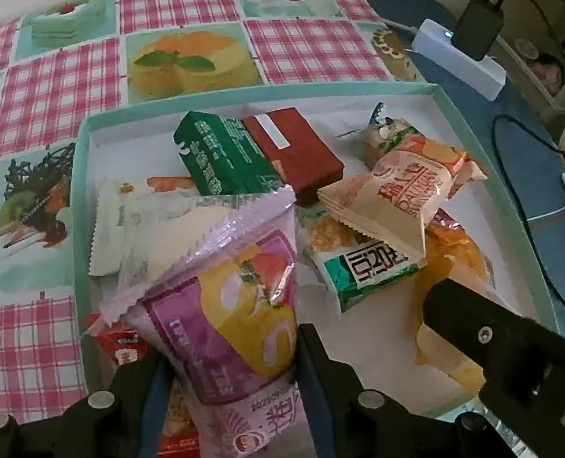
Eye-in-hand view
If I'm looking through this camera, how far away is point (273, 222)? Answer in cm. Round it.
Looks like 11 centimetres.
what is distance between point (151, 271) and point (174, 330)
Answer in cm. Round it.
Somewhere around 2 centimetres.
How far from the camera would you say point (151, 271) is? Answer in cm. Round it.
10 centimetres from the camera.
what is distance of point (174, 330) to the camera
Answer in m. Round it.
About 0.09 metres.
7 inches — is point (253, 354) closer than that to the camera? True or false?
true
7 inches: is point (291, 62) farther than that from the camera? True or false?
true
